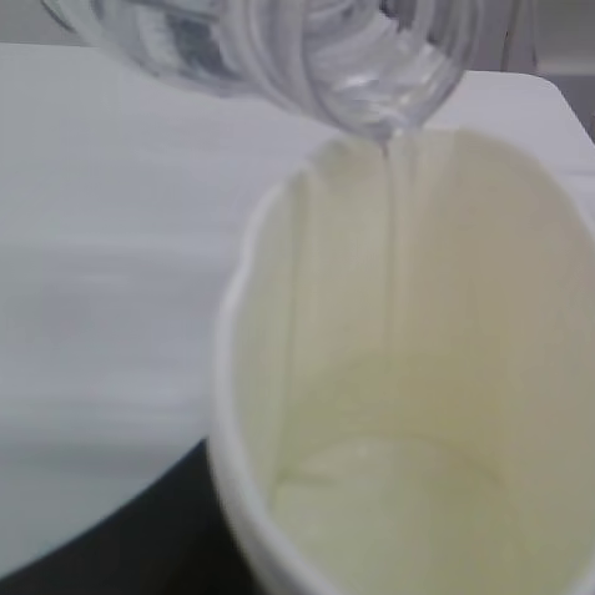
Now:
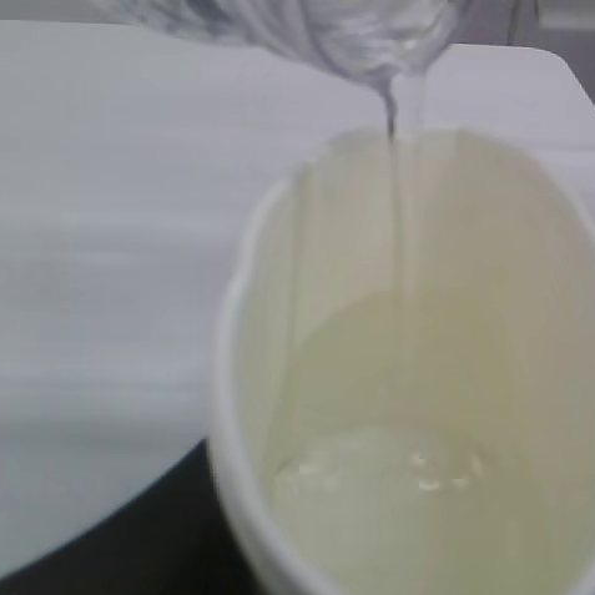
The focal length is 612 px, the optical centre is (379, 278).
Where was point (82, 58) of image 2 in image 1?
[84, 78]
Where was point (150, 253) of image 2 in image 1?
[149, 273]
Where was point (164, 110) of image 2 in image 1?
[164, 131]
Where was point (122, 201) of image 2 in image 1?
[122, 221]
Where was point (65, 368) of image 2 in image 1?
[64, 386]
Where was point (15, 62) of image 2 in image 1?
[17, 82]
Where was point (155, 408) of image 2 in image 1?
[152, 427]
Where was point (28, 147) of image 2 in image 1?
[29, 167]
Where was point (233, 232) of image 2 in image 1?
[231, 252]
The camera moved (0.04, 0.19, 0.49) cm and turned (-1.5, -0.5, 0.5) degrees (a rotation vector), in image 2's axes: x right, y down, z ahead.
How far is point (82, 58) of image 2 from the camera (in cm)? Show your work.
In image 1: (84, 78)
Lens distortion: small
Corrected for the turn = (84, 78) rotated by (1.5, 0.5, -0.5) degrees = (86, 64)
Parallax in y = 64 - 58 = 6 px, too small to triangulate
Estimated depth: about 40.6 cm
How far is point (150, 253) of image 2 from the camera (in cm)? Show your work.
In image 1: (149, 273)
Lens distortion: small
Corrected for the turn = (149, 273) rotated by (1.5, 0.5, -0.5) degrees = (155, 259)
Parallax in y = 259 - 253 = 6 px, too small to triangulate
Estimated depth: about 25.9 cm
